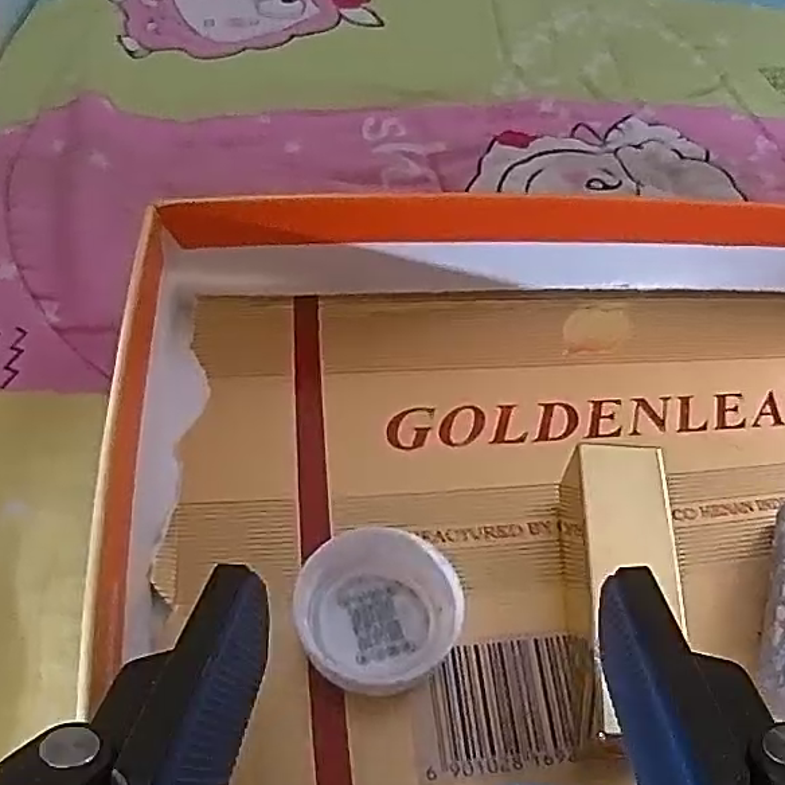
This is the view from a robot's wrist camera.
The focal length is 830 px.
Q: With the gripper opened to 20 mm, will the white cap seen at [375, 604] fit between the fingers? Answer yes or no.
A: No.
Q: What distance separates the white cap seen at [375, 604] from the camera? Measure in millimeters. No need to be exact.
A: 149 mm.
